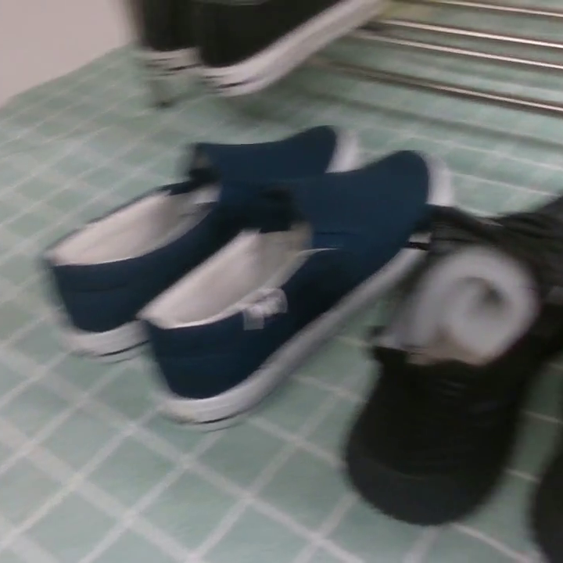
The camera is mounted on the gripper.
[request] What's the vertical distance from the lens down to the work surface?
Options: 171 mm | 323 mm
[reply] 323 mm
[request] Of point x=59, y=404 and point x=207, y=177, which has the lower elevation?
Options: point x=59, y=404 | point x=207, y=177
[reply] point x=59, y=404
